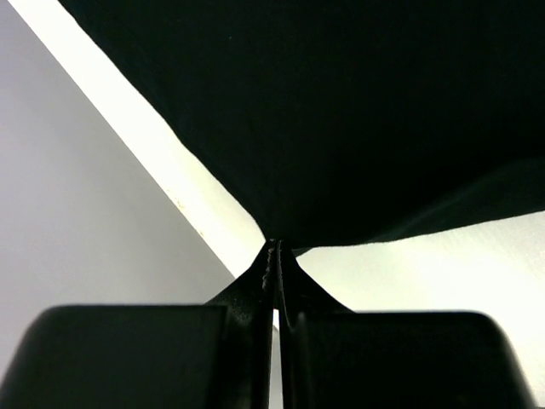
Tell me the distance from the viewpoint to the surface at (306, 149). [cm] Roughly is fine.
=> That's 18 centimetres.
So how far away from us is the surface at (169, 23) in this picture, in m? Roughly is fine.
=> It's roughly 0.19 metres from the lens.
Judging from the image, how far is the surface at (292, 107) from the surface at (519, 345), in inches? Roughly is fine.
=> It's about 7 inches.
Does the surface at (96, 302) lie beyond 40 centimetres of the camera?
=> No.
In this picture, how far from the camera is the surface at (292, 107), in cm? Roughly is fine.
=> 17 centimetres or so.
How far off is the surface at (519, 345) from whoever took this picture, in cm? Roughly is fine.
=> That's 17 centimetres.
